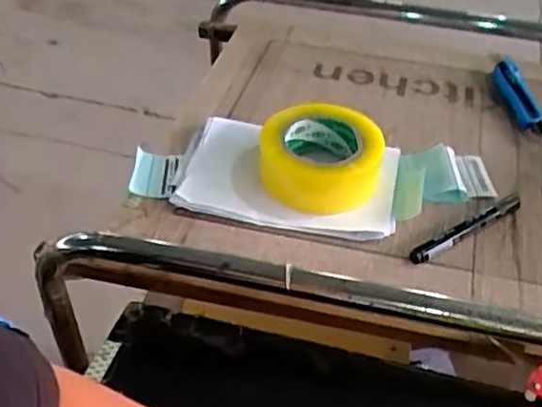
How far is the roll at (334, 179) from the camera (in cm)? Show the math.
Edge pixels: (258, 154), (384, 154)
Real span across the line of sight: about 13.0 cm
Apparent span = 384 - 258 = 126 px
Focal length: about 650 px
Depth = focal length * real span / apparent span = 650 * 13.0 / 126 = 67.1 cm
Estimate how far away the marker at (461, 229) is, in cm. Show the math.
Edge pixels: (410, 261), (519, 199)
Real span across the line of sight: about 12.3 cm
Apparent span = sqrt((519 - 410)^2 + (261 - 199)^2) = 125 px
Depth = focal length * real span / apparent span = 650 * 12.3 / 125 = 64.0 cm
